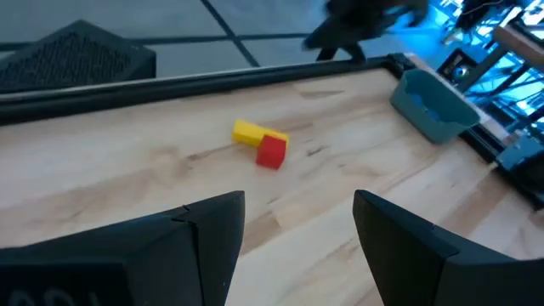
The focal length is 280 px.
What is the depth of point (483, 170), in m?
0.516
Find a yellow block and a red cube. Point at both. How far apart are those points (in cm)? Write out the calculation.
Yellow block: pixel (248, 133), depth ≈ 35.8 cm
Red cube: pixel (273, 148), depth ≈ 33.9 cm
Offset across the image ≈ 3.8 cm
Depth offset = 35.8 − 33.9 = 1.9 cm
Straight-line distance = √(offset across the image² + depth offset²) = √(3.8² + 1.9²) = 4.2 cm
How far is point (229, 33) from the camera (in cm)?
214.8
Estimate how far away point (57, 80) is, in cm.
64.7
